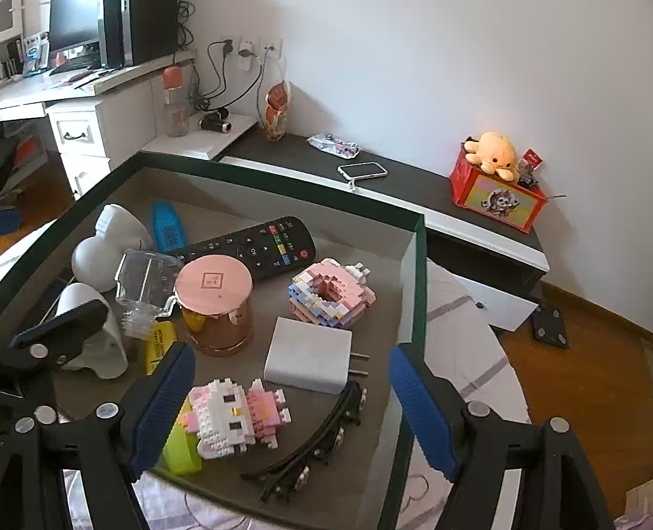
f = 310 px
Tell me which of the point at (173, 265) and the point at (403, 119) is more distant from the lens. The point at (403, 119)
Let me know the depth of the point at (277, 85). 38.6 inches
What's the depth to the point at (296, 358)? 7.1 inches
Camera distance of the point at (148, 248)? 8.5 inches
How much distance separates the camera from the point at (134, 180)? 10.2 inches
What distance is the point at (290, 202) from the camera at? 10.5 inches
